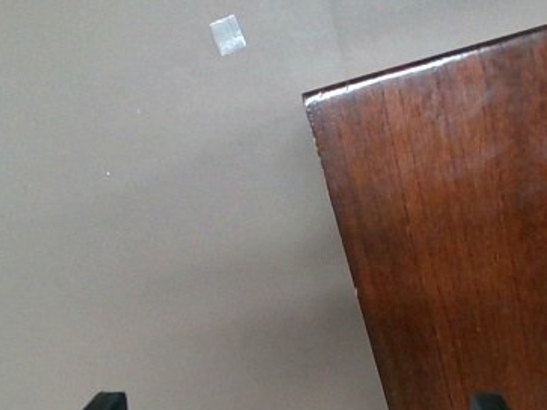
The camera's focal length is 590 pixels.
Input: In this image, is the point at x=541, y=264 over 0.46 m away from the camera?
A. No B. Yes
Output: A
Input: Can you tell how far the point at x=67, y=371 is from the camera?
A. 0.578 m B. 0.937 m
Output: A
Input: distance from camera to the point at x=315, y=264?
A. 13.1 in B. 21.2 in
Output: B
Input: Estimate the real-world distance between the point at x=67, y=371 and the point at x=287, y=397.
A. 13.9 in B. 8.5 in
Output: B
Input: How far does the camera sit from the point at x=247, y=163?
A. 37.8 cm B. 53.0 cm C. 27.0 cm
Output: B
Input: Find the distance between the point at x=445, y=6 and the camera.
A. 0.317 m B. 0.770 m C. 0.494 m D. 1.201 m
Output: C
